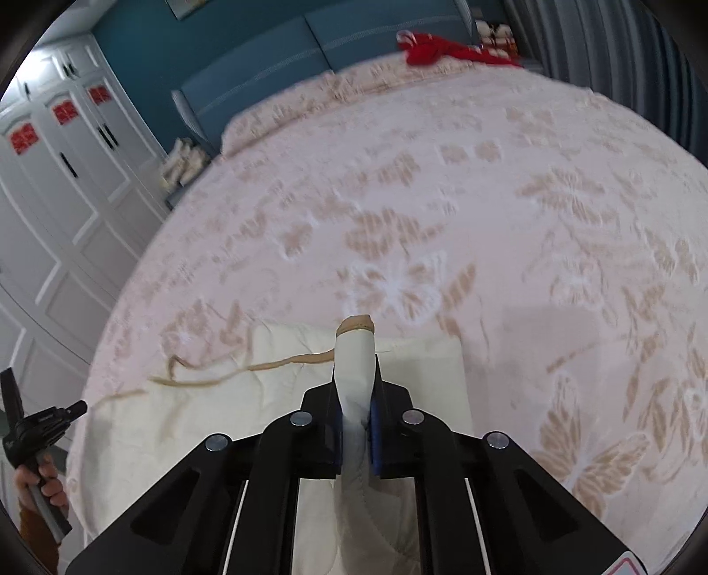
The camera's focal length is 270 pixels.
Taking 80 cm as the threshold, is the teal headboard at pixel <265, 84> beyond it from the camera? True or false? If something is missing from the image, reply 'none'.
true
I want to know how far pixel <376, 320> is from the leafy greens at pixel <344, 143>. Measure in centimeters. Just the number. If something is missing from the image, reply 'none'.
none
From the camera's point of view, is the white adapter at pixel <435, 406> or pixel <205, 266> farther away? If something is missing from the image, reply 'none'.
none
